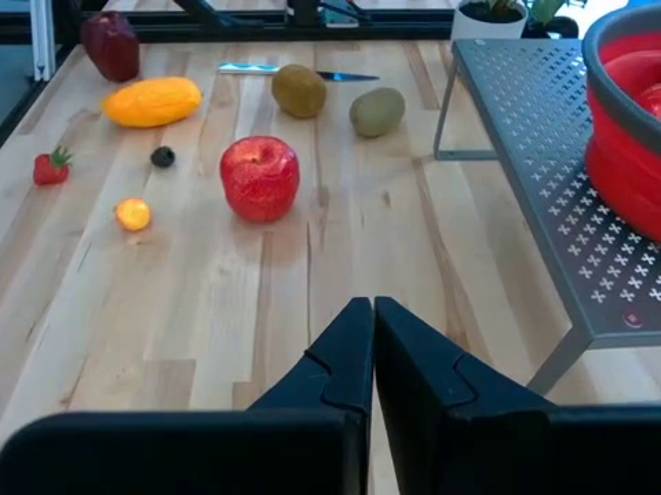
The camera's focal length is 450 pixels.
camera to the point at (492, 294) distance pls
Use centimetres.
~39.2 centimetres
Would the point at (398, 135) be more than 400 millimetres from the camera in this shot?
yes
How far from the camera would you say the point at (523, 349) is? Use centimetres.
~35.8 centimetres
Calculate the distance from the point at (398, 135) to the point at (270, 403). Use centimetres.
~51.6 centimetres
